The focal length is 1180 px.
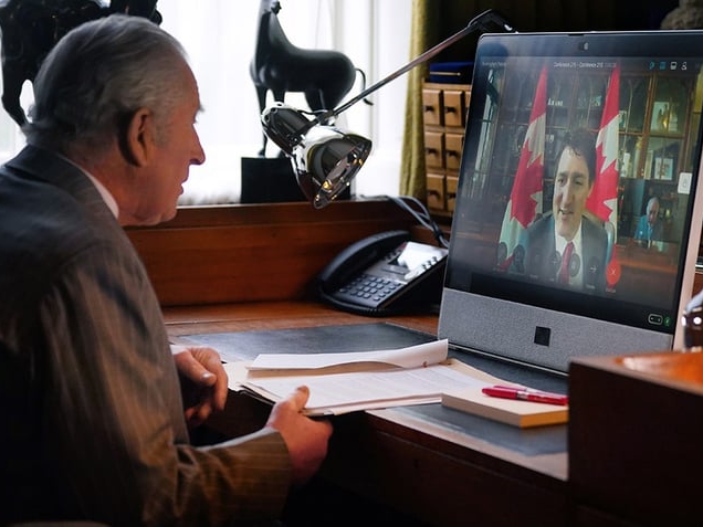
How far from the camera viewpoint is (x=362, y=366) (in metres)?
1.65

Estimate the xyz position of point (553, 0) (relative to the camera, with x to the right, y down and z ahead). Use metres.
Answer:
(0.47, -0.61, 2.73)

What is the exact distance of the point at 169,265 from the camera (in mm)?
2272

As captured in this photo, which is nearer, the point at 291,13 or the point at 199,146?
the point at 199,146

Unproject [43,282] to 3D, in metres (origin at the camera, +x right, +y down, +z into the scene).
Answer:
(-0.32, 0.02, 1.21)

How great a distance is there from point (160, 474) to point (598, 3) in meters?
1.97

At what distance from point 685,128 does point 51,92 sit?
785mm

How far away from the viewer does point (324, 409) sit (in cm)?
141

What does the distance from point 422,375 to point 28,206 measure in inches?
23.0

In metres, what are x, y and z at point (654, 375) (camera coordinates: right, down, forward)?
(0.27, 0.10, 1.04)

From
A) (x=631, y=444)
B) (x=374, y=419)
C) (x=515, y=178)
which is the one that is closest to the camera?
(x=631, y=444)

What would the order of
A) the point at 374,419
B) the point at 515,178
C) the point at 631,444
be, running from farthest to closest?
1. the point at 515,178
2. the point at 374,419
3. the point at 631,444

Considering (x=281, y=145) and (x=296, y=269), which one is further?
(x=296, y=269)

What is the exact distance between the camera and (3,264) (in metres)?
1.24

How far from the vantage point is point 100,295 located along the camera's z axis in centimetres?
122

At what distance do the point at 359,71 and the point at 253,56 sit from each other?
0.24 metres

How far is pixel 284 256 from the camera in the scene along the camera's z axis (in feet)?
7.81

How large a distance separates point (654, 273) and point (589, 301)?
107 millimetres

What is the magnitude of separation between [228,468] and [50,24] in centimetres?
107

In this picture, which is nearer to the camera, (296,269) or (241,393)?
(241,393)

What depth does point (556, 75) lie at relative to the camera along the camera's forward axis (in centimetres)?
168

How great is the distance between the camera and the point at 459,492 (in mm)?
1259

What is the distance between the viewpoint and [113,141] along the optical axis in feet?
4.53
